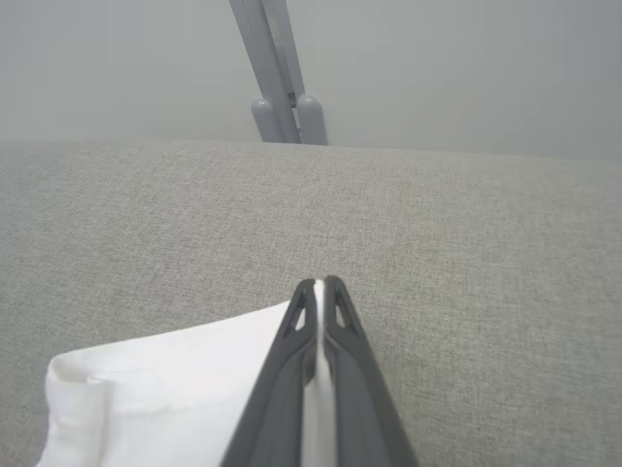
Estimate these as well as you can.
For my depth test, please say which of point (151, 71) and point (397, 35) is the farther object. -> point (151, 71)
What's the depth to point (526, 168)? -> 188 millimetres
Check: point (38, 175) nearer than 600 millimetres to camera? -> yes
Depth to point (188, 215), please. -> 200 millimetres
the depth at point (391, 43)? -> 385 millimetres
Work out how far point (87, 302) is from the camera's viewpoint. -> 168 millimetres
